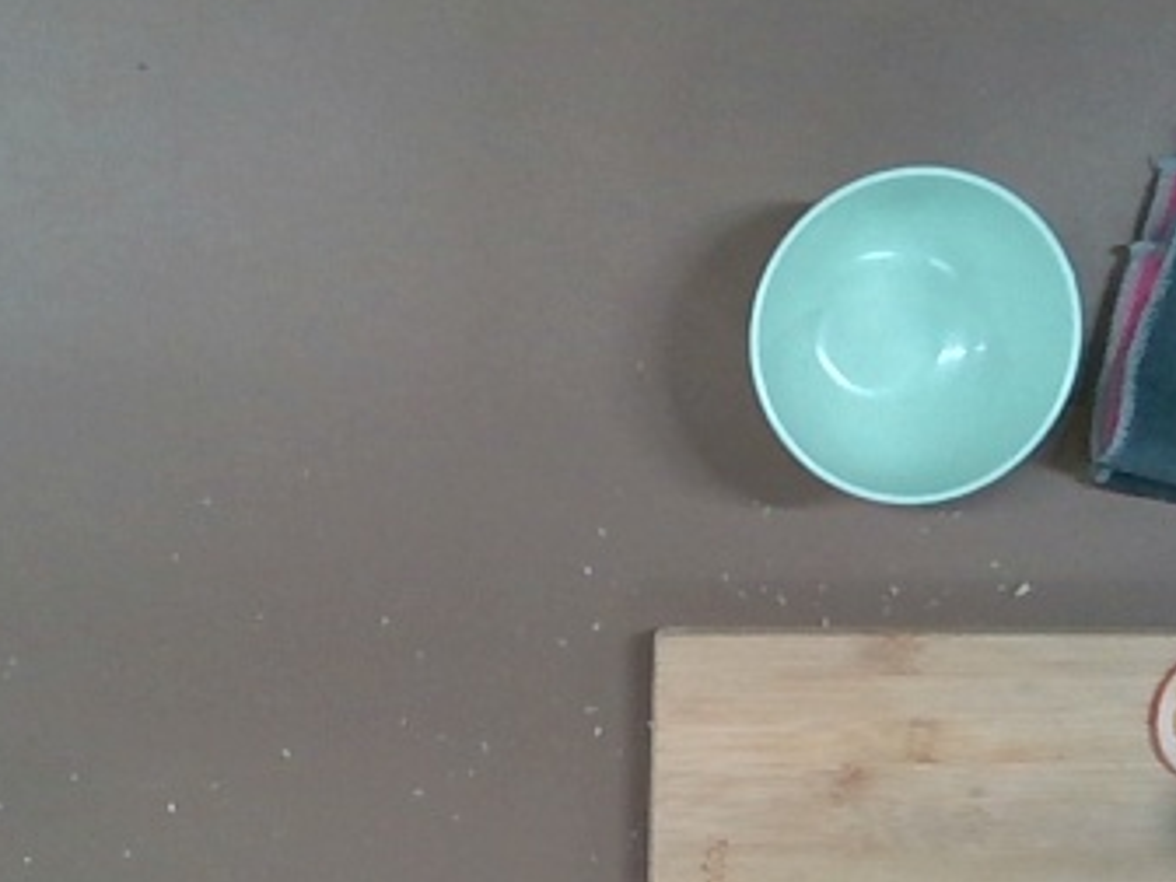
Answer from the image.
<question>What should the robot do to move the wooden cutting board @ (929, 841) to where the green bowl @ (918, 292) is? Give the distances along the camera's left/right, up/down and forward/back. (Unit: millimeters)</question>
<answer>left: 17 / up: 217 / back: 45</answer>
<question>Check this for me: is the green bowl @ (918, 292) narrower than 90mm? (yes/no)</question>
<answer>No</answer>
